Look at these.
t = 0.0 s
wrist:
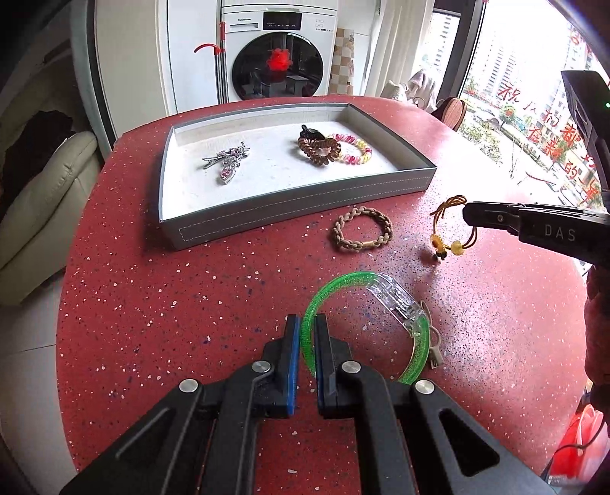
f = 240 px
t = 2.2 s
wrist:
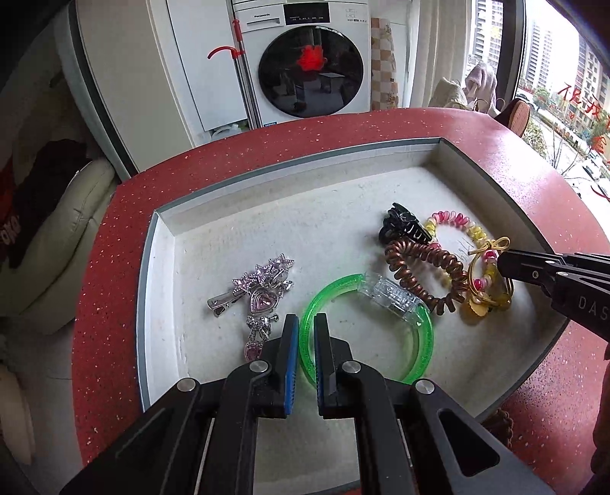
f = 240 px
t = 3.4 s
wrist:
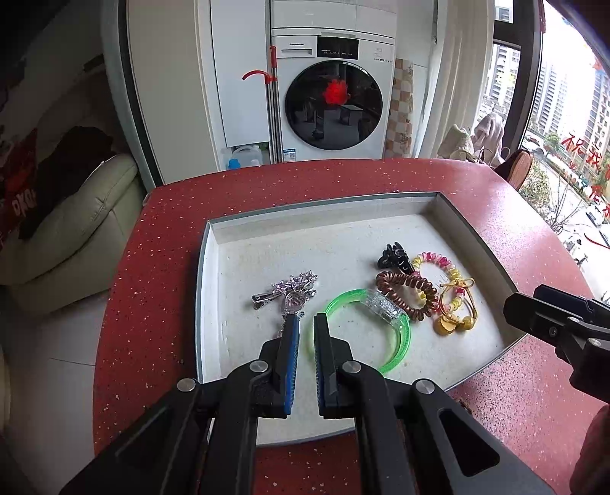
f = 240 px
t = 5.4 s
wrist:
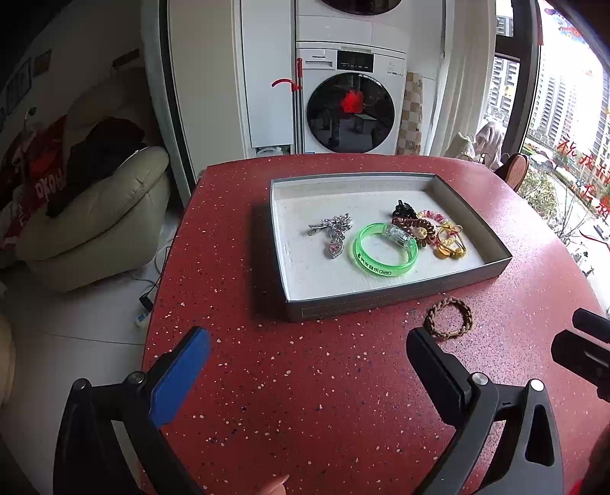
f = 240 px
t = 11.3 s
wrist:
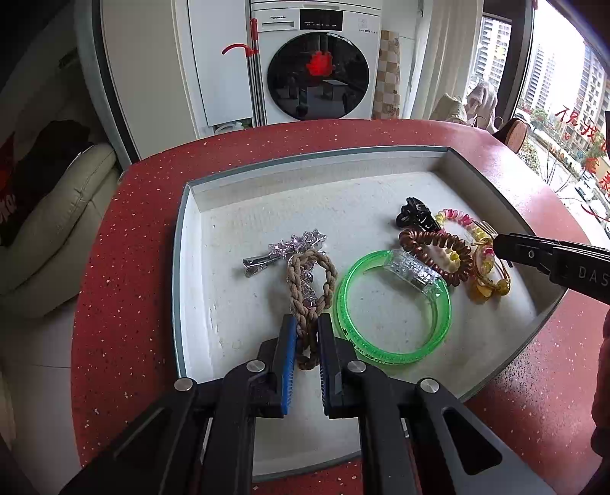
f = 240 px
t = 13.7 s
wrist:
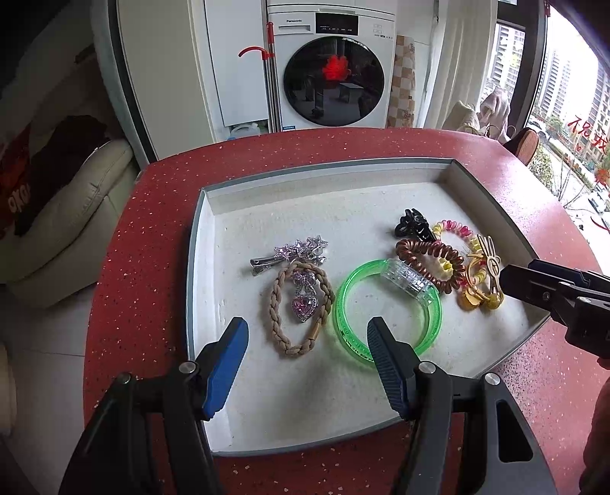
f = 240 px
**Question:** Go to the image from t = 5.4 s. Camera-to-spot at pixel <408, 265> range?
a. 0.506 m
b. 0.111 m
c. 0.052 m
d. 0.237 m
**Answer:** d.

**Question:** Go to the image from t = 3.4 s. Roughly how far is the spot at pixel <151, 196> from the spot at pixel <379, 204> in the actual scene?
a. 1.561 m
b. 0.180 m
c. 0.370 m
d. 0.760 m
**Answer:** c.

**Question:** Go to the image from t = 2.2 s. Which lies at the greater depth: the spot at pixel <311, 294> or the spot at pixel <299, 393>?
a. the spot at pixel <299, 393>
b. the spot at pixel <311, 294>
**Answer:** b.

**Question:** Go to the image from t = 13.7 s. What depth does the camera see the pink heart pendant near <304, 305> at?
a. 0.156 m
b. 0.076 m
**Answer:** a.

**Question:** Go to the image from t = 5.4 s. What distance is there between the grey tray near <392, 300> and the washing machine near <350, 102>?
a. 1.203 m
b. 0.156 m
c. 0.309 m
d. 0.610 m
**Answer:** a.

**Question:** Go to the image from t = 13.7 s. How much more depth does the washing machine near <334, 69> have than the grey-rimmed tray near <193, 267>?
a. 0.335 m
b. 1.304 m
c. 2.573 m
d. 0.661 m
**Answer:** d.

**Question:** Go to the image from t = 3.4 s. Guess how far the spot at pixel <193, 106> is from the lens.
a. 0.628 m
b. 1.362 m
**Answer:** a.

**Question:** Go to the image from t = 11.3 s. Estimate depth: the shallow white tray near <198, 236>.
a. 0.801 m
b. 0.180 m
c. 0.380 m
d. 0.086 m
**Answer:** b.

